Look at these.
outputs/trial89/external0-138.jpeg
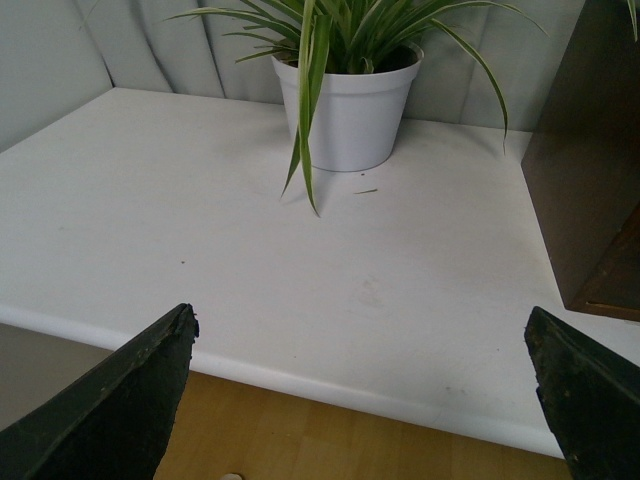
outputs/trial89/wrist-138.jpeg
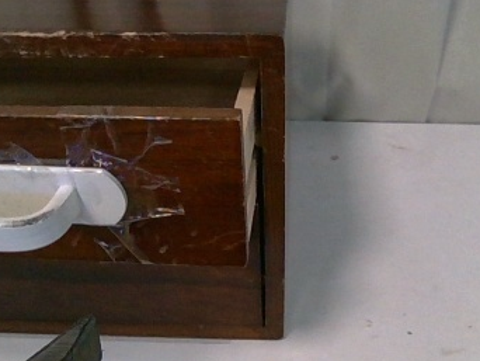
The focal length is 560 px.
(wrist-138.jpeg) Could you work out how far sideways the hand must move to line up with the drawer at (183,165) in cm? 4.8cm left
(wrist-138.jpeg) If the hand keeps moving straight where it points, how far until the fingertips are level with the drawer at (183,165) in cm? Roughly 14.2cm
